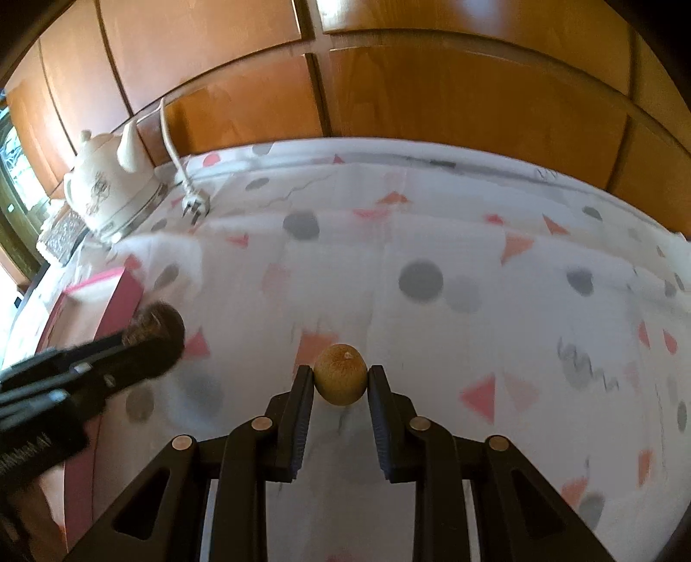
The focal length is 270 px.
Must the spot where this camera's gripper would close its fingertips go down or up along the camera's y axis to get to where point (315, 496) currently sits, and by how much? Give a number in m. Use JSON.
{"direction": "down", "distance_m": 0.060}

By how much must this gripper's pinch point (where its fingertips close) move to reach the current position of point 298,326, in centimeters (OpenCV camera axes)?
(-2.7, -2.1, 3.7)

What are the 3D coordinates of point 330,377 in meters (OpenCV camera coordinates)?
(-0.004, 0.033, 0.112)

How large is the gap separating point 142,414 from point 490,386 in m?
0.223

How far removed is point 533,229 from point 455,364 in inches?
6.11

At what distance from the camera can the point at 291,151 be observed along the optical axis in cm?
28.2

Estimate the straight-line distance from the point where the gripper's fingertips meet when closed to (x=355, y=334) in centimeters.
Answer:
3.5

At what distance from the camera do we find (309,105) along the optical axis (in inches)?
10.11

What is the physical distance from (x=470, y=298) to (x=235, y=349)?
0.156 metres

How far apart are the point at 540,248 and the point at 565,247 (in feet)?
0.080

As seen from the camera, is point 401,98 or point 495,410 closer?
point 495,410

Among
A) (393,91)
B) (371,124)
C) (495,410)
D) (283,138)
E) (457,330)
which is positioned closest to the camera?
(495,410)

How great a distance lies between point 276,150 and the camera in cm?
28.2

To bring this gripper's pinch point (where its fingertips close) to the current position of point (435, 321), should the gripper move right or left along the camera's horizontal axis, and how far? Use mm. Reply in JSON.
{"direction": "right", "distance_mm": 57}

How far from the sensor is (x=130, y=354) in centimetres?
9.0

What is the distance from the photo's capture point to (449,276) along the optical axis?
17.0 cm

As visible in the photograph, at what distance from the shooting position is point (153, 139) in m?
0.332

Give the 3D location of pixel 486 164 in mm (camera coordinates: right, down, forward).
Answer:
(163, -152, 233)

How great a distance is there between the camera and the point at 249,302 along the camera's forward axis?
18.1 cm

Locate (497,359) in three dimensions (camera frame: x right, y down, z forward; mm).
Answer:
(94, 34, 135)

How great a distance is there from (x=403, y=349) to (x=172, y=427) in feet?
0.498

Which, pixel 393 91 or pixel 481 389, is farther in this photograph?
pixel 393 91

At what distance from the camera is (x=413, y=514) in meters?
0.094

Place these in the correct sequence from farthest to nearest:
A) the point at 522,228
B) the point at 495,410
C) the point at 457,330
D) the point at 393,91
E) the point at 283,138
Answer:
the point at 283,138 → the point at 393,91 → the point at 522,228 → the point at 457,330 → the point at 495,410

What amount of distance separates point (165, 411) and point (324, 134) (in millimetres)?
333

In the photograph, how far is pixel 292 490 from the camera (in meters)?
0.108
